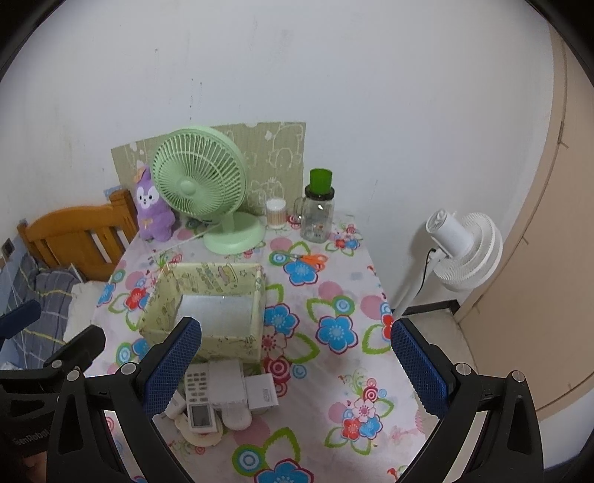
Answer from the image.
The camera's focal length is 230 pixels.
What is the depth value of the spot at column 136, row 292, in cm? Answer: The spot at column 136, row 292 sits about 45.5 centimetres away.
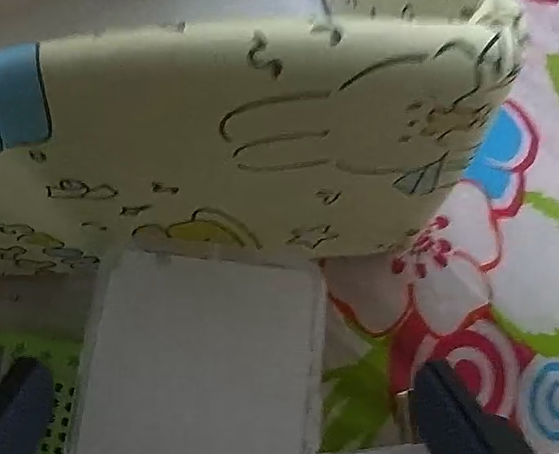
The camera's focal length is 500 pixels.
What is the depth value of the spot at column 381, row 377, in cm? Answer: The spot at column 381, row 377 sits about 14.5 centimetres away.
